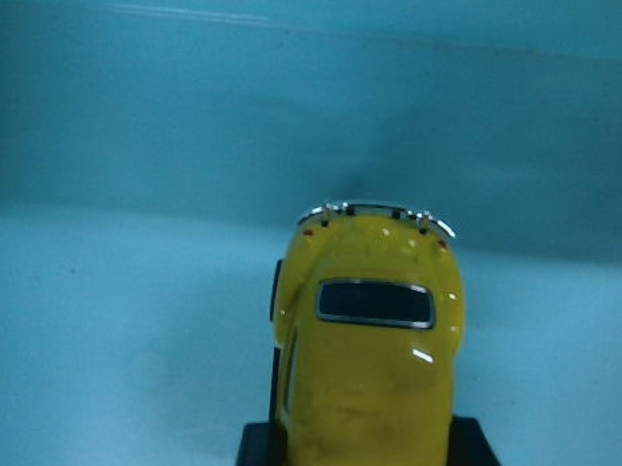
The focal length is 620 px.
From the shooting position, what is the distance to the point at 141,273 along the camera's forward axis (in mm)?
200

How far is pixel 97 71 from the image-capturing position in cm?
19.4

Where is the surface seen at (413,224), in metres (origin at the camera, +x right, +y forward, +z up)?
(0.025, 0.155, 0.002)

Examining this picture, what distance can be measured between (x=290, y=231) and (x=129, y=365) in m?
0.068

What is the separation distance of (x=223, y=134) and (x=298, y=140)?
23 mm

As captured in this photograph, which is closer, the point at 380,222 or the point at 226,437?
the point at 380,222

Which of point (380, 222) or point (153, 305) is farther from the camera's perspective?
point (153, 305)

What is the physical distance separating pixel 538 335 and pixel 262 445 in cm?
9.8

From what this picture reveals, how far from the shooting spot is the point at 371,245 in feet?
0.486

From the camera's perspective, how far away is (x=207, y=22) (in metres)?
0.191

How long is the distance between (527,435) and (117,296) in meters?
0.138

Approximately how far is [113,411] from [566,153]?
0.541 ft

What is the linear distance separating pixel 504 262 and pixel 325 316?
0.078m

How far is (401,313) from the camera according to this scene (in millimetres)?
140

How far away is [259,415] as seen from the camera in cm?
20.2

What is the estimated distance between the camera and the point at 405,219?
0.157 meters

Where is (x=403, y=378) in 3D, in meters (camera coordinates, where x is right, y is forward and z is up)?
(0.020, 0.138, -0.032)

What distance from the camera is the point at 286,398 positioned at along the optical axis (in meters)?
0.143

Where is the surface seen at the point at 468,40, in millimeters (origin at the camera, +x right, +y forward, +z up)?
(47, 188, 58)

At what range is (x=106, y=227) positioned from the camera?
0.652ft

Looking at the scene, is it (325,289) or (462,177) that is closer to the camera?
(325,289)
